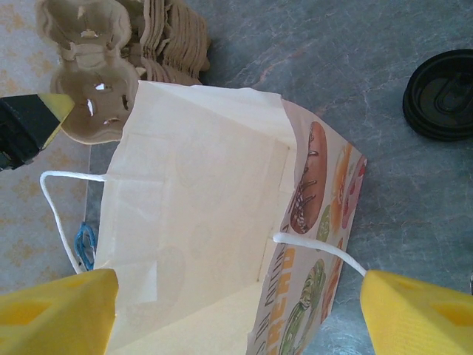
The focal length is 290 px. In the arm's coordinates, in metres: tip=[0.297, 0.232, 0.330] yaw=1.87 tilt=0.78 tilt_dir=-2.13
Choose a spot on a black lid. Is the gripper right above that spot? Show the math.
Black lid: at (437, 103)
Going straight down, the gripper lands at: (376, 226)
Offset right in the picture ~ 0.070 m
Offset up in the picture ~ 0.133 m
Picture right, in the arm's axes = (cos(yaw), sin(yaw)) = (cos(1.87), sin(1.87)) = (-0.295, 0.956)
Picture up, in the arm's axes = (-sin(yaw), cos(yaw)) = (-0.956, -0.295)
Move = offset right * picture right + offset up * picture up = 0.070 * (-0.295, 0.956) + 0.133 * (-0.956, -0.295) = (-0.148, 0.028) m
Target = tip + move = (0.297, 0.232) + (-0.148, 0.028) = (0.149, 0.260) m
Distance to move = sqrt((-0.148)**2 + 0.028**2) = 0.151 m
Lined up (within 0.02 m)? 0.151 >= 0.02, so no
